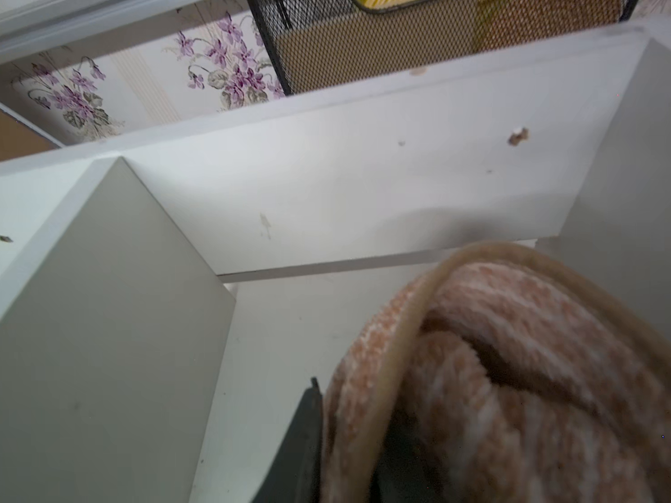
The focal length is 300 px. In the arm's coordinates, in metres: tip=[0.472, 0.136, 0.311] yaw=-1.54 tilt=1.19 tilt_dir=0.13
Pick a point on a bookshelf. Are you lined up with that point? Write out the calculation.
Bookshelf: at (369, 173)
Going straight down, the gripper lands at: (337, 404)
Offset right in the picture ≈ 0.017 m
Offset up in the picture ≈ 0.075 m
Picture right, in the arm's axes = (cos(yaw), sin(yaw)) = (cos(-1.54), sin(-1.54)) = (0.031, -1.000)
Picture up, in the arm's axes = (-sin(yaw), cos(yaw)) = (1.000, 0.031)
Move = offset right × picture right + offset up × picture up = 0.017 × (0.031, -1.000) + 0.075 × (1.000, 0.031) = (0.076, -0.015) m
Target = tip + move = (0.472, 0.136) + (0.076, -0.015) = (0.548, 0.121) m
Length of the move = √(0.076² + (-0.015)²) = 0.077 m
Lined up (within 0.02 m)? 0.077 ≥ 0.02, so no
